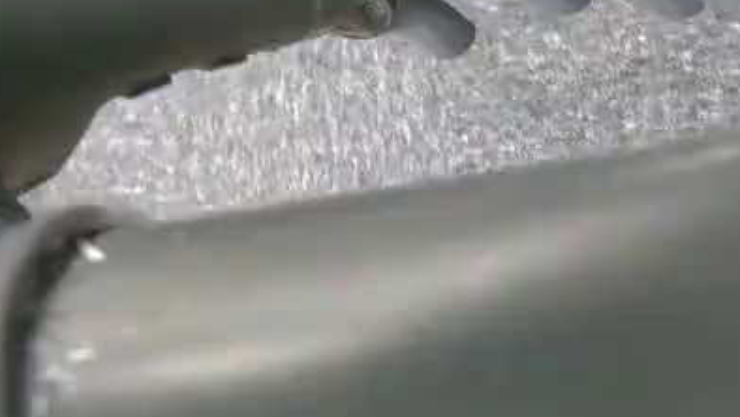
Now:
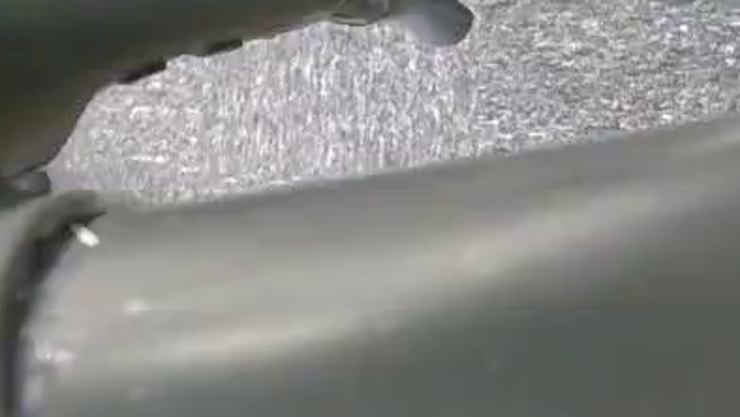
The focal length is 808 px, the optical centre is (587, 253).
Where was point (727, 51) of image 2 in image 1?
[685, 59]
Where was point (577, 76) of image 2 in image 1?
[542, 89]
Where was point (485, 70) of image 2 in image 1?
[453, 87]
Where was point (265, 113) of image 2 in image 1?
[240, 140]
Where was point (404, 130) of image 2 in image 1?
[377, 150]
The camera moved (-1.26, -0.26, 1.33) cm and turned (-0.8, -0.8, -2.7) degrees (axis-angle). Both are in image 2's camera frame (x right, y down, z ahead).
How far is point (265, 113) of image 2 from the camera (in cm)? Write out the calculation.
In image 1: (240, 140)
Lens distortion: small
With the camera's turn undone = (240, 140) rotated by (0.8, 0.8, 2.7) degrees = (258, 113)
Disparity in x = 258 − 265 = -7 px, too small to triangulate
Estimated depth ≈ 78.8 cm
